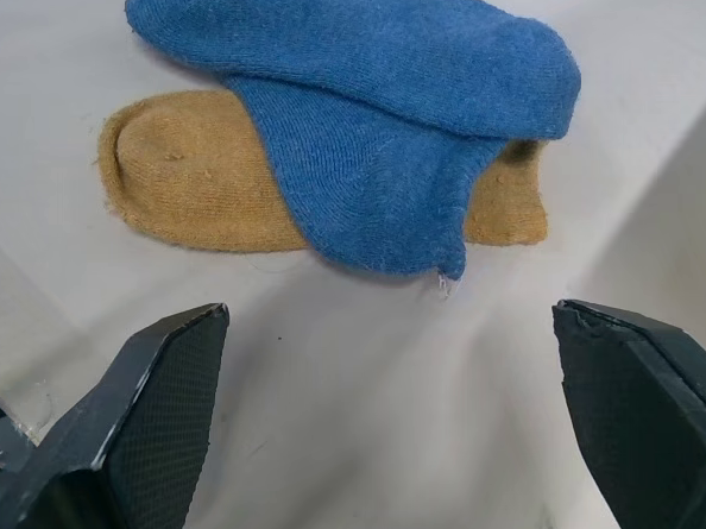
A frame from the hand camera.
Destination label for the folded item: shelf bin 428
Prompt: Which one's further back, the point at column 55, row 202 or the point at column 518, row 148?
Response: the point at column 518, row 148

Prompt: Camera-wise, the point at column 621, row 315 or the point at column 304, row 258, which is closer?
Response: the point at column 621, row 315

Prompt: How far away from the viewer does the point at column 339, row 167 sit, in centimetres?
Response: about 14.6 cm

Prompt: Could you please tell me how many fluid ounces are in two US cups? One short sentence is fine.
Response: Two US cups contain 16 US fluid ounces.

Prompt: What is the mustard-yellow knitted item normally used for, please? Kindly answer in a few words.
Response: Covering and warming a foot

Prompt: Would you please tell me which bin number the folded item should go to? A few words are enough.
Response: Bin 428

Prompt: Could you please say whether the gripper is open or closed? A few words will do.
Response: It is open

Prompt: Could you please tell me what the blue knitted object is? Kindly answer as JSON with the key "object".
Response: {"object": "sock"}

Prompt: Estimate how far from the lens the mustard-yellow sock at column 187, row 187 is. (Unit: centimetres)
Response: about 13.5 cm

